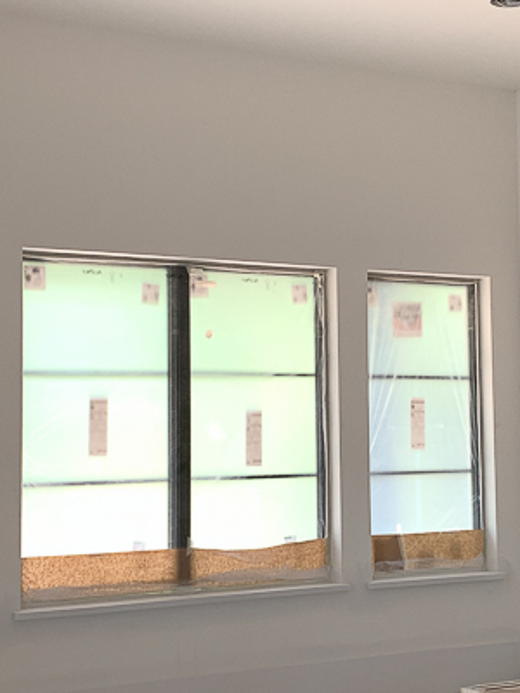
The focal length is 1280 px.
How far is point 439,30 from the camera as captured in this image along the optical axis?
6147mm

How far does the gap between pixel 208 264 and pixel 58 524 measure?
1463 millimetres

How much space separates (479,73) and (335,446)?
2.15 metres

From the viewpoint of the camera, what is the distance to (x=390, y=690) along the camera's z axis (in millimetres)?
6510

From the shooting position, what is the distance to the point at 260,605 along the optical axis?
627cm

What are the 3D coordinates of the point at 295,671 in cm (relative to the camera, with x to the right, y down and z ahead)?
(18, 159, 628)

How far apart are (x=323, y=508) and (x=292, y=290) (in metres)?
1.14

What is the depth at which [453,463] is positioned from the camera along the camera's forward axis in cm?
703

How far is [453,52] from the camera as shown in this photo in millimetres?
6492

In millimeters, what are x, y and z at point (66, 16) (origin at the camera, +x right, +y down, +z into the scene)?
(-876, -1506, 5927)

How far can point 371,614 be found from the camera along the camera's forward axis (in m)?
6.54

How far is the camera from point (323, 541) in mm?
6603

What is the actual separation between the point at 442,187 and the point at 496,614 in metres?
2.34

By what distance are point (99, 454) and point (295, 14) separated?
2.24 meters

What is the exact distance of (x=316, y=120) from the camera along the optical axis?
21.6ft

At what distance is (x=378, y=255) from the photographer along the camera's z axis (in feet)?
22.1

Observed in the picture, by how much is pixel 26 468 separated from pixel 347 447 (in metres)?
1.65

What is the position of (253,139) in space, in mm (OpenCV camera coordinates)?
(-26, -1031, 6410)
